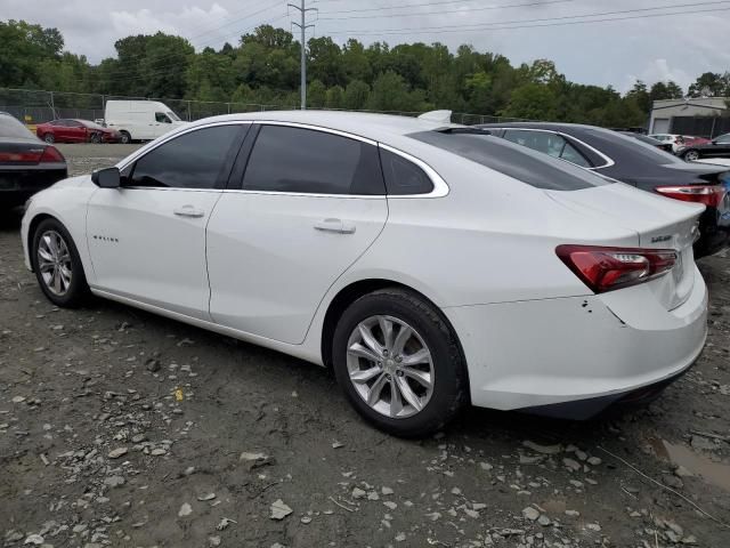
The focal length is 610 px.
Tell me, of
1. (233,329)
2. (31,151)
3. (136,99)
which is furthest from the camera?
(136,99)

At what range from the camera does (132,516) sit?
7.88 feet

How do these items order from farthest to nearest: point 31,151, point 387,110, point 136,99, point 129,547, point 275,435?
point 387,110
point 136,99
point 31,151
point 275,435
point 129,547

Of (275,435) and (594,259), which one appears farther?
(275,435)

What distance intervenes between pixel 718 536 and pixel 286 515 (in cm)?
168

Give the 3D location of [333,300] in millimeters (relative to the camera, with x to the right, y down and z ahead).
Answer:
(-157, 134, 3068)

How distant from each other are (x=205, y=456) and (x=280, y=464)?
13.9 inches

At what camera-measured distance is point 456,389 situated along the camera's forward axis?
2721 millimetres

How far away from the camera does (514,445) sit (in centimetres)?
299

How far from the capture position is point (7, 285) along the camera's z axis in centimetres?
532

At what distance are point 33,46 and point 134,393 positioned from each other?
8931 centimetres

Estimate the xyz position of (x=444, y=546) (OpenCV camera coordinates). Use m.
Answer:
(0.30, 1.01, 2.28)

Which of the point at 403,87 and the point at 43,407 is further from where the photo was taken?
the point at 403,87

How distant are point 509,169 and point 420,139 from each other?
49 centimetres

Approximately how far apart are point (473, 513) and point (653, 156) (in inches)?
178

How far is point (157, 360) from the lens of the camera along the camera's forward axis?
384 centimetres

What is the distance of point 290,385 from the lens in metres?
3.58

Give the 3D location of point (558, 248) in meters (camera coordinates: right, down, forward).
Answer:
(0.78, -0.10, 2.46)

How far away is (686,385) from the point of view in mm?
3734

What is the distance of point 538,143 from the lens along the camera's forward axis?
253 inches

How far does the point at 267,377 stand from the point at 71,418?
107 cm

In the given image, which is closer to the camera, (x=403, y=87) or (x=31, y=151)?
(x=31, y=151)

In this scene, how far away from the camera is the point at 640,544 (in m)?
2.32
